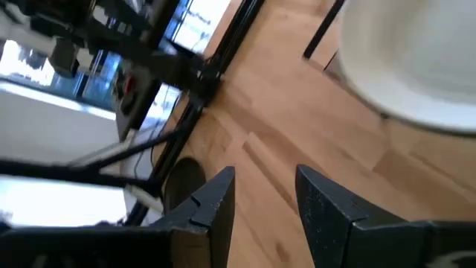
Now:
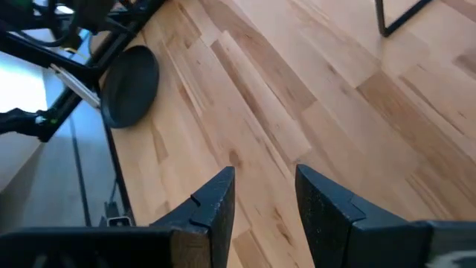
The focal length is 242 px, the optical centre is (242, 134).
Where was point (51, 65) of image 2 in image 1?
[126, 184]
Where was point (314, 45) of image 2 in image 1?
[326, 134]
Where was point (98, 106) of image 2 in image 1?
[162, 211]
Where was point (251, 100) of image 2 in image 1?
[284, 192]
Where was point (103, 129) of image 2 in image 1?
hidden
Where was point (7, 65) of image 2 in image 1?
hidden
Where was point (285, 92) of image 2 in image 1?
hidden
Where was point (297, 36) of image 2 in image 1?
[310, 129]
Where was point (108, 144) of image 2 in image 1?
hidden
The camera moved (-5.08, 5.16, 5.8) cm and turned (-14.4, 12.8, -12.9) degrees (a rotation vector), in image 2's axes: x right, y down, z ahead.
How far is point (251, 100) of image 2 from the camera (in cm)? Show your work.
Match in image 1: (284, 192)
Lens distortion: small
With the camera's turn undone = (284, 192) rotated by (14.4, -12.8, 12.9) degrees = (223, 132)
Disparity in y = 132 - 100 = 32 px
Pixels from centre = 132 - 134 = -2 px
Depth = (focal length * move down - pixels from centre * move ahead) / disparity = (242 * 5.16 - (-2) * 5.8) / 32 = (1248.72 - (-11.6)) / 32 = 1260.32 / 32 = 39.4 cm
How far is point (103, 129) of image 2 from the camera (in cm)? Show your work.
Match in image 1: hidden, so can't triangulate
Depth by eye ~ 59.9 cm
